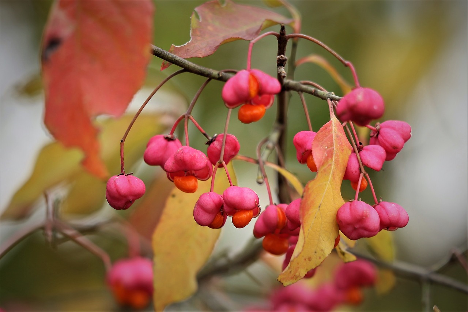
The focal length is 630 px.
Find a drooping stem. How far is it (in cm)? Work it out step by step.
Pixel: (138, 113)
Edges: (120, 173), (182, 68)
Apparent span = √((182 - 120)² + (173 - 68)²) = 122 px
Actual span ≈ 2.7 cm
Distance from the camera = focal length · actual span / apparent span = 630 · 2.7 / 122 = 13.9 cm
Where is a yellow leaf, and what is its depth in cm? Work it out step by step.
Pixel: (320, 203)
Edges: (297, 280), (338, 121)
Apparent span = √((338 - 297)² + (280 - 121)²) = 164 px
Actual span ≈ 3.3 cm
Distance from the camera = focal length · actual span / apparent span = 630 · 3.3 / 164 = 12.7 cm
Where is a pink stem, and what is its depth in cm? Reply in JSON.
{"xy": [305, 110], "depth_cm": 14.8}
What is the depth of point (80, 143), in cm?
11.8
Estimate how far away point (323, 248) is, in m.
0.13
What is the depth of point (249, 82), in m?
0.13
